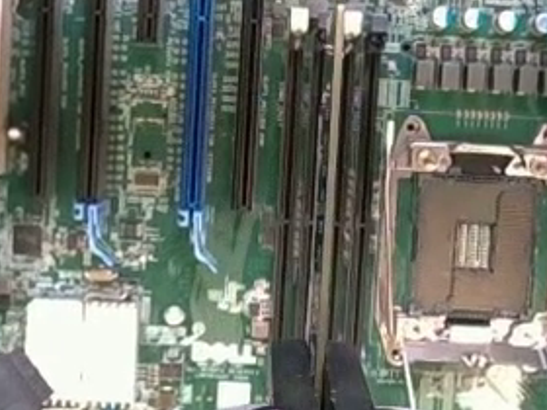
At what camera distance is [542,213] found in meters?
0.318

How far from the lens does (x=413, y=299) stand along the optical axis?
318mm

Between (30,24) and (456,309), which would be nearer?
(30,24)

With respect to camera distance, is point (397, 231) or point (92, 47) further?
point (397, 231)

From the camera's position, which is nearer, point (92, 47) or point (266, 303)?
point (92, 47)

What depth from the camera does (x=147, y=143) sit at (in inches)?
12.09

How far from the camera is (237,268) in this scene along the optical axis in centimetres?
31.5

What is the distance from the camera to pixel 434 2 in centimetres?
30.5

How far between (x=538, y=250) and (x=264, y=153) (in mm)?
119

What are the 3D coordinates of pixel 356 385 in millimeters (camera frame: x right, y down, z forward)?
(14, 31, 135)

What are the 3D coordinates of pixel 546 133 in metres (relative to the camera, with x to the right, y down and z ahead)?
(0.111, -0.029, 0.314)

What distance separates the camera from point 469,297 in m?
0.320

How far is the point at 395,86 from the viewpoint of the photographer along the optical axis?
0.309m

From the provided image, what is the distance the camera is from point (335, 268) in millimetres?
314

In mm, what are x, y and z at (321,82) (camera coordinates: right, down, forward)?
(19, -49, 303)

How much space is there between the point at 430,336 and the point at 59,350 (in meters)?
0.150

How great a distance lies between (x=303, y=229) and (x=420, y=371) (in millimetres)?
77

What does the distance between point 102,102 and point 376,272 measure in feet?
0.422

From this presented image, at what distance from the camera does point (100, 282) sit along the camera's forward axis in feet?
1.028

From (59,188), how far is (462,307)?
17.0cm
